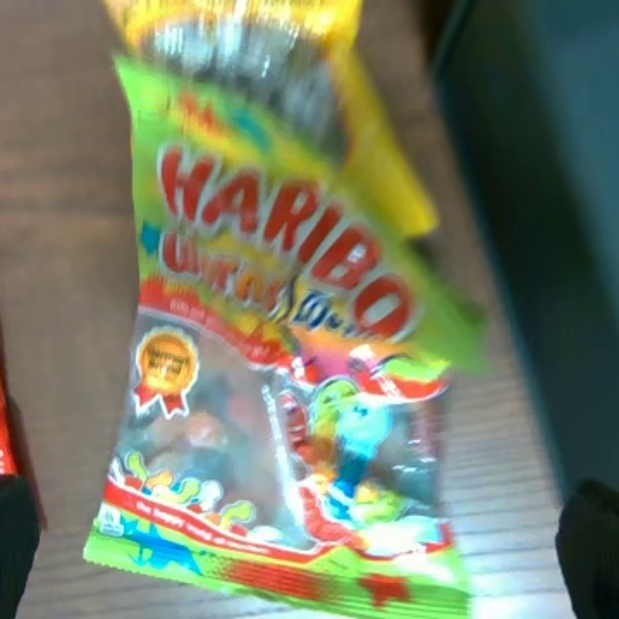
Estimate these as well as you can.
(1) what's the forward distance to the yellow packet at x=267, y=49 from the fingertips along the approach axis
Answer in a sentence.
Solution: Only counting the approach direction, the yellow packet at x=267, y=49 is forward of the fingertip plane by 14.1 centimetres.
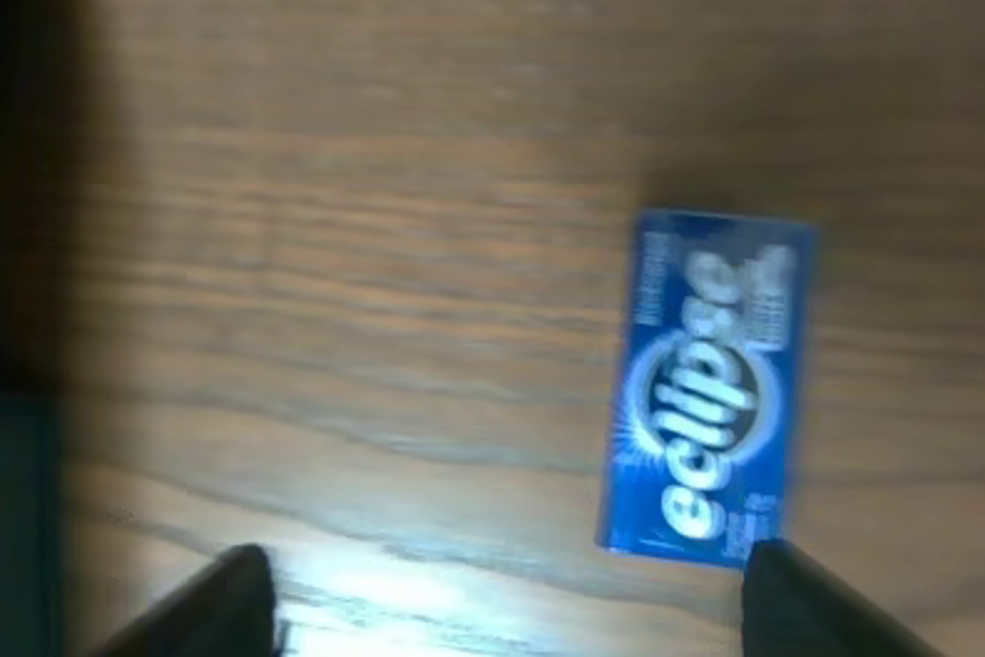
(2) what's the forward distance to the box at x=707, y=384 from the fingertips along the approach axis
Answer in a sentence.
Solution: Only counting the approach direction, the box at x=707, y=384 is forward of the fingertip plane by 8.2 centimetres.
